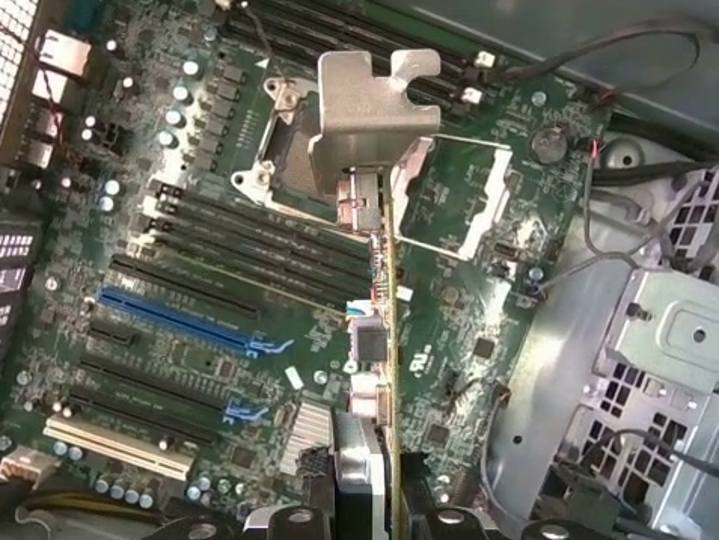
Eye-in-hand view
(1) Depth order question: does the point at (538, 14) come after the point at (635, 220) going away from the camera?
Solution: Nope
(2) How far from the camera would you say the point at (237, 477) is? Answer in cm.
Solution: 34.7
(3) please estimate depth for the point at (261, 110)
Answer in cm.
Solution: 33.8
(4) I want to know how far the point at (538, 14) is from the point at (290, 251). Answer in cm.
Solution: 17.6
